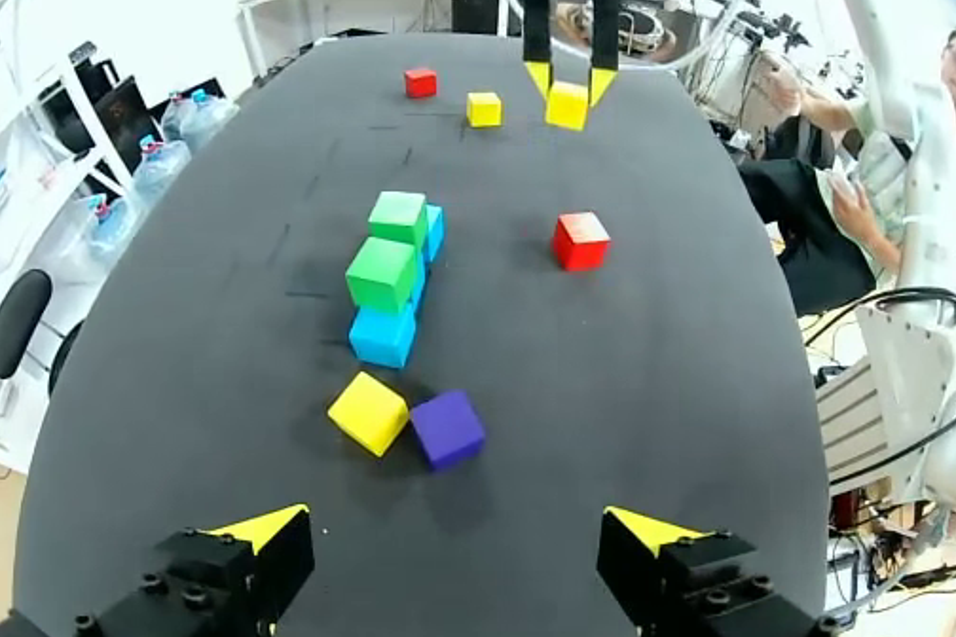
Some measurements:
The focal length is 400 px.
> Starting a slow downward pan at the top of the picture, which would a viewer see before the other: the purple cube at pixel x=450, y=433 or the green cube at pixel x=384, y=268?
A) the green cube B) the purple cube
A
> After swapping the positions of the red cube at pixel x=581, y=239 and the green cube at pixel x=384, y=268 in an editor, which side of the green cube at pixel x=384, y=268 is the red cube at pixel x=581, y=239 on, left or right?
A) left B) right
A
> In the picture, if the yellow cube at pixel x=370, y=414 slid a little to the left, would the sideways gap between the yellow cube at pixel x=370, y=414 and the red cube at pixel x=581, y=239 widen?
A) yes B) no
A
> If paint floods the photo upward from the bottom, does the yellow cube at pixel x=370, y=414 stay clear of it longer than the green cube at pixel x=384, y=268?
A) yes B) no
B
